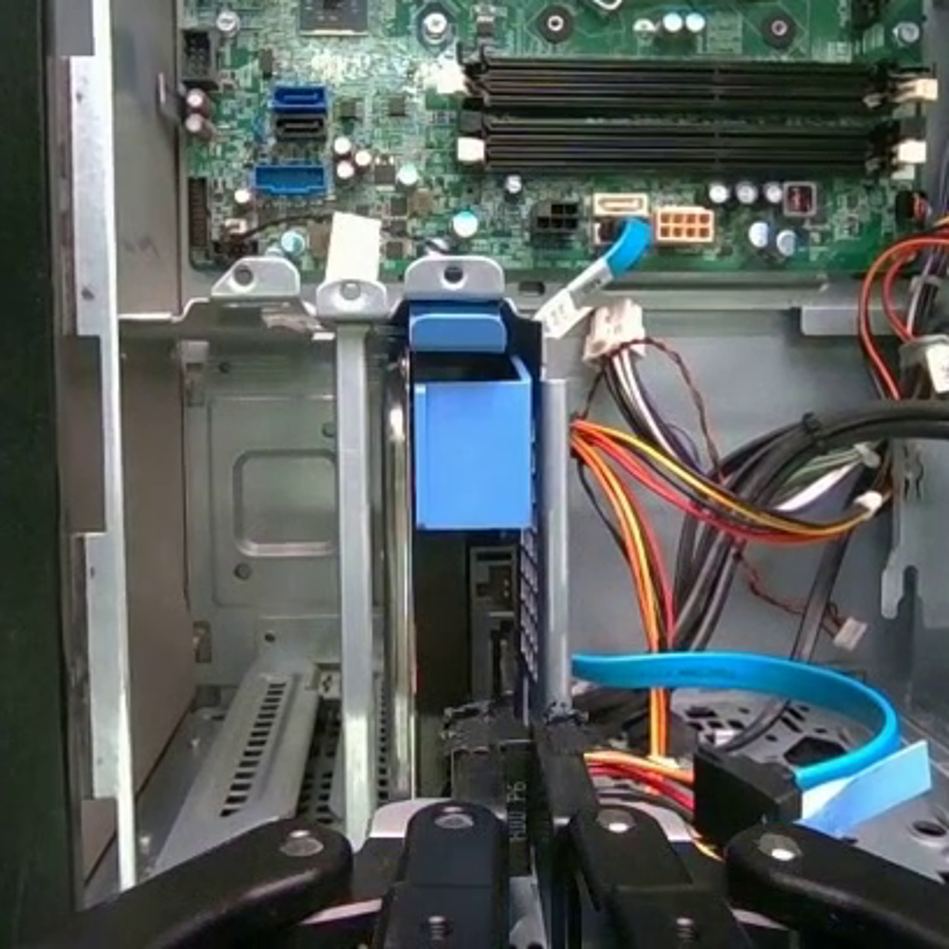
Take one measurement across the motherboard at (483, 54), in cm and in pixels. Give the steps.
Physical size ~ 24.8 cm
Opposite edges: (182, 54), (919, 54)
Size in the image = 919 - 182 = 737 px
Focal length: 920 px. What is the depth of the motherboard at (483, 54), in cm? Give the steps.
Distance from the camera = focal length * physical size / size in the image = 920 * 24.8 / 737 = 31.0 cm
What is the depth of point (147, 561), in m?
0.262
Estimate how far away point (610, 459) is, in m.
0.270
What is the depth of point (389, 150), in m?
0.303
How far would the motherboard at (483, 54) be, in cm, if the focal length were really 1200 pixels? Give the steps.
Distance from the camera = focal length * physical size / size in the image = 1200 * 24.8 / 737 = 40.4 cm
